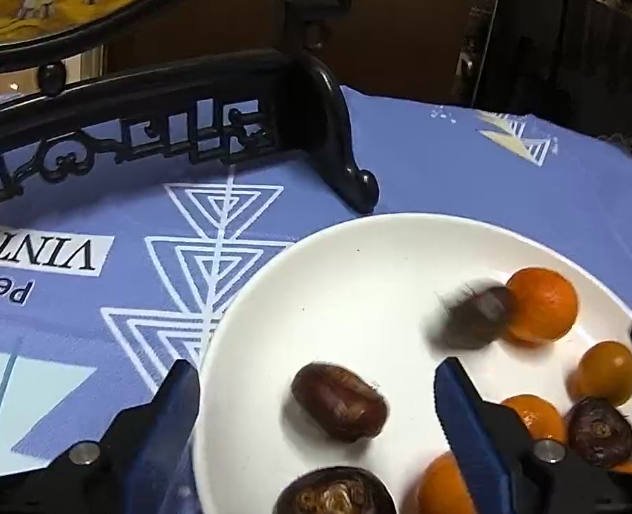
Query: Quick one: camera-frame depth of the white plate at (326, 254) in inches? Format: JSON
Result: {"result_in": 8.9}
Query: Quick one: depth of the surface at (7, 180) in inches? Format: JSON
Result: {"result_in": 8.3}
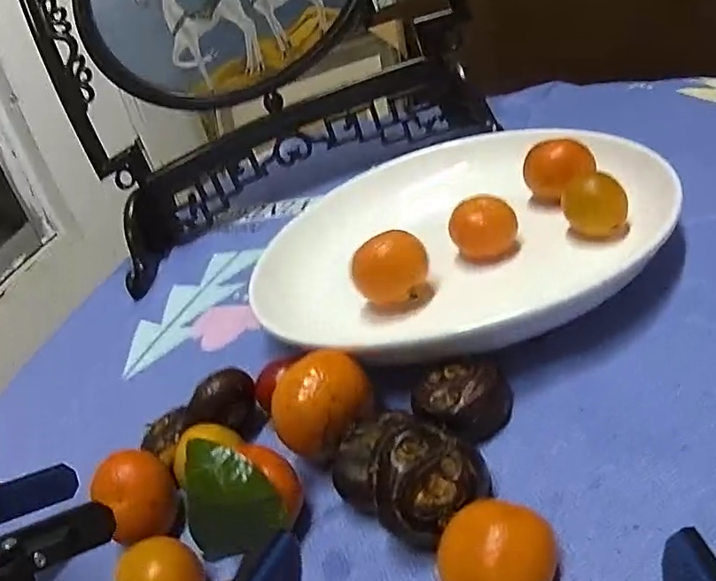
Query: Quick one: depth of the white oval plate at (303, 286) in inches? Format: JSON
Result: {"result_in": 13.6}
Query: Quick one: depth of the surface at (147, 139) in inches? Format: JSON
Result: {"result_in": 58.0}
